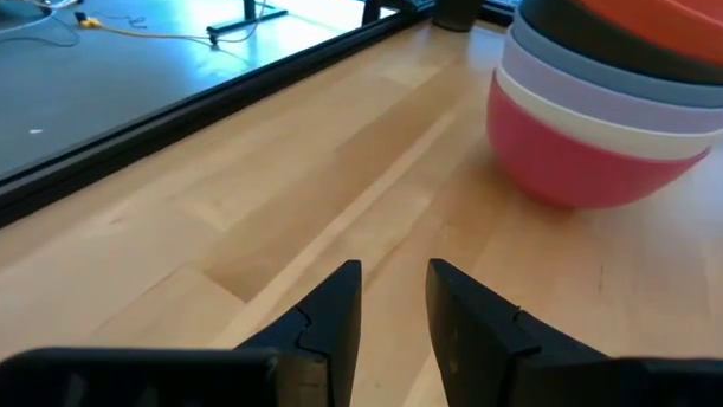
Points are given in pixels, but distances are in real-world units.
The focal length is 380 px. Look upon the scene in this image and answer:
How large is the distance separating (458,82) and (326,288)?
1.458ft

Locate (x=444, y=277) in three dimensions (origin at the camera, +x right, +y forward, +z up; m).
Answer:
(0.019, 0.089, -0.017)

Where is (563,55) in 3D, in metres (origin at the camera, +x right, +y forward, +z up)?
(0.114, 0.217, 0.084)

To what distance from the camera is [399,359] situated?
0.197 meters

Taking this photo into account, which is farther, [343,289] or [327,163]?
[327,163]

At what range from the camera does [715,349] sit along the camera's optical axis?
228 mm

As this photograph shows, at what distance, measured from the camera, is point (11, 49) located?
2101 millimetres

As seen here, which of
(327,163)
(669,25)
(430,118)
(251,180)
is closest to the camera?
(669,25)

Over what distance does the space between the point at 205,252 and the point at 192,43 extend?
2710mm

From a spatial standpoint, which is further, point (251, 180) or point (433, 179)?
point (433, 179)

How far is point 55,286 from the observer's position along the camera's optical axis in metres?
0.199

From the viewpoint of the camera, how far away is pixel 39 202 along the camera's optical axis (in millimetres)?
235

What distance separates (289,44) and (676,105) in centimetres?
281.3

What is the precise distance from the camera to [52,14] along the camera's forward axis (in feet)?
8.214

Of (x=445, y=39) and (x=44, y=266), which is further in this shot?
(x=445, y=39)

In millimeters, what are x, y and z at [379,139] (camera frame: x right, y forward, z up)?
(16, 352, 59)

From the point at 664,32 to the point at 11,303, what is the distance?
1.136 feet

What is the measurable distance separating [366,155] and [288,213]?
0.097 m

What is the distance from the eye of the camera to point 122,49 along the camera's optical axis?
2292 mm

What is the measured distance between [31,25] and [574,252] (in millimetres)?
3226

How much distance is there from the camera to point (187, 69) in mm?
2230

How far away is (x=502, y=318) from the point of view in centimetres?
6.8

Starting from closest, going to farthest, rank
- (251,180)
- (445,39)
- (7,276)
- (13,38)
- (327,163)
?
(7,276)
(251,180)
(327,163)
(445,39)
(13,38)
